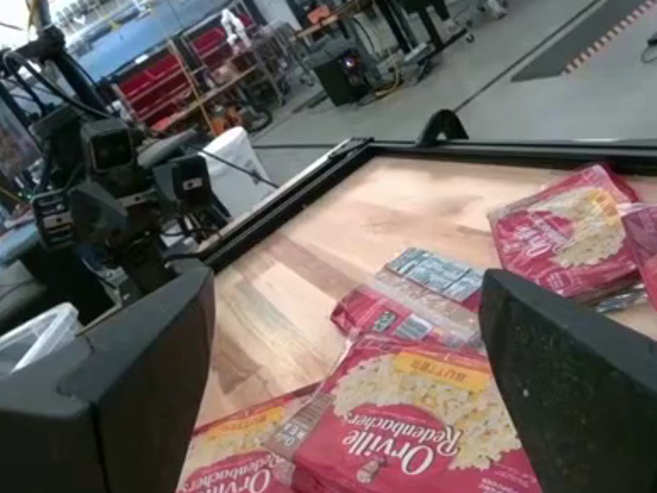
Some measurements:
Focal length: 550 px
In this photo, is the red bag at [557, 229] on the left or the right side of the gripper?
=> Right
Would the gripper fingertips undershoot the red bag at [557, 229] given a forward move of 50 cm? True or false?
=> False
